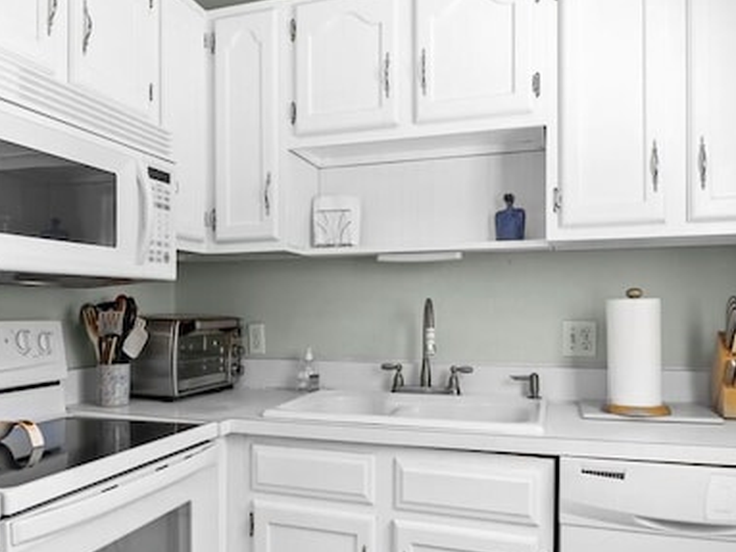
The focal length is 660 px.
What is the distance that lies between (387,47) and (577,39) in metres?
0.56

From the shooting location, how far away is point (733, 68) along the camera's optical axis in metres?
1.79

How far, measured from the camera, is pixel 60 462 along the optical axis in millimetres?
1353

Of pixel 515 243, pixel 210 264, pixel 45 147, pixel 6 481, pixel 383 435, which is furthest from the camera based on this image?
pixel 210 264

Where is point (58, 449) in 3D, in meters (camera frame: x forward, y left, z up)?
(1.48, 0.72, -0.40)

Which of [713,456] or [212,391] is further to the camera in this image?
[212,391]

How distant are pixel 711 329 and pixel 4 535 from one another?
200 cm

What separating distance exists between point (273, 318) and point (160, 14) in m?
1.14

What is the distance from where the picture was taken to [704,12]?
1806 millimetres

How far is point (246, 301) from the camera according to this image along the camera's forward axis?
2.61 meters

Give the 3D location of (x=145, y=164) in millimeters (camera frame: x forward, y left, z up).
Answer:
(1807, 618, 307)

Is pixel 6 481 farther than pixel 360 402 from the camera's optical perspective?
No

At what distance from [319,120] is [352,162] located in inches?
12.2

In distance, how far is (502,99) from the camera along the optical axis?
1968 mm

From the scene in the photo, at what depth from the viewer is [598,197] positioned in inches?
74.1

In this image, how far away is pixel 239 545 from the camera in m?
1.85

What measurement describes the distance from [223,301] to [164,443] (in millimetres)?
1128

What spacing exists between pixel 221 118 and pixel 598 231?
4.20ft

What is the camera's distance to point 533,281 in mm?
2267

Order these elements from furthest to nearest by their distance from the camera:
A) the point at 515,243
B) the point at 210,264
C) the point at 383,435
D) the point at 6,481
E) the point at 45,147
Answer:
1. the point at 210,264
2. the point at 515,243
3. the point at 383,435
4. the point at 45,147
5. the point at 6,481

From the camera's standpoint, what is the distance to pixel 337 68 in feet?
7.03

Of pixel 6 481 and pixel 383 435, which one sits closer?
pixel 6 481

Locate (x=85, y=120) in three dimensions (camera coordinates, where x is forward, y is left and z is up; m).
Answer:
(1.62, 0.70, 0.39)
